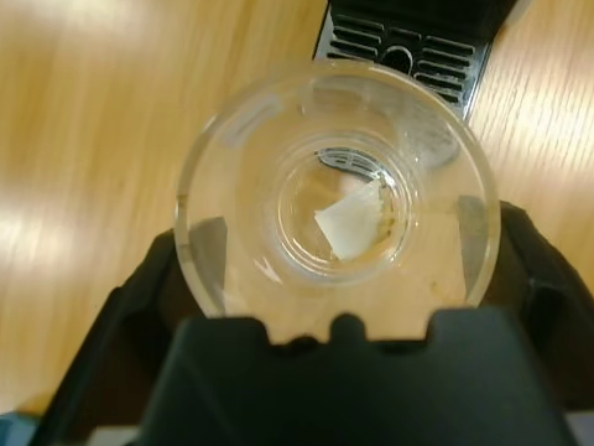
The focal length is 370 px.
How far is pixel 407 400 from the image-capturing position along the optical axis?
0.147ft

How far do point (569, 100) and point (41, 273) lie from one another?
0.34 meters

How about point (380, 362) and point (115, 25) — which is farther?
point (115, 25)

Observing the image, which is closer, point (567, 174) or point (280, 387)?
point (280, 387)

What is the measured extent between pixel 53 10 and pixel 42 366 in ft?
0.76

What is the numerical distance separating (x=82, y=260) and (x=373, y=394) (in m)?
0.26

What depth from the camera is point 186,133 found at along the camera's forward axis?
0.773 feet

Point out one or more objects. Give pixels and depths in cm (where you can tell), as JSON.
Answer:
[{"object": "glass", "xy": [334, 134]}, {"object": "slotted metal drip tray", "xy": [402, 52], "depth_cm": 18.0}]

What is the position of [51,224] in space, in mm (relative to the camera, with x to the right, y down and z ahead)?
(-158, 1, 259)

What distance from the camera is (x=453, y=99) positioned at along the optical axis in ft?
0.57

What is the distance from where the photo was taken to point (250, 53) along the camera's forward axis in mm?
225

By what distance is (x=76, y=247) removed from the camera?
0.26 metres

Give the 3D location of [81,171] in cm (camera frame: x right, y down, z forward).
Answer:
(-13.6, -3.2, 25.3)

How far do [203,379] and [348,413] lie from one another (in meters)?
0.02

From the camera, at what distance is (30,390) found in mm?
267

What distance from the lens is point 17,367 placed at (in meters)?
0.27

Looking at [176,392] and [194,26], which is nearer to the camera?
[176,392]

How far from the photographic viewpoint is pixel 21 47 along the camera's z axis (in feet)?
0.86
